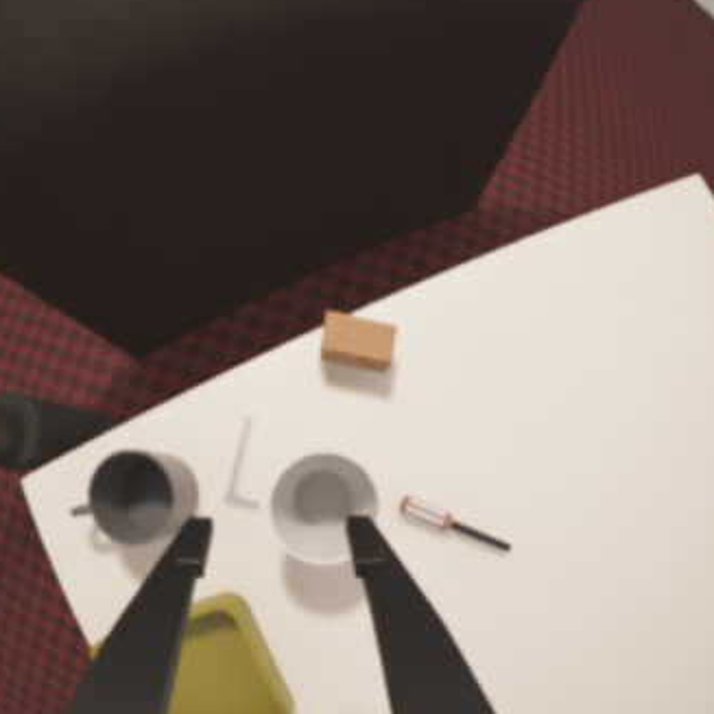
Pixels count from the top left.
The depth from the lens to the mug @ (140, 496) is 15 inches.
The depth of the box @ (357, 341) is 16 inches.
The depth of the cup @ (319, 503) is 16 inches.
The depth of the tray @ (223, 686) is 14 inches.
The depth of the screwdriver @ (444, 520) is 16 inches.
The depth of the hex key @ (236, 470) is 16 inches.
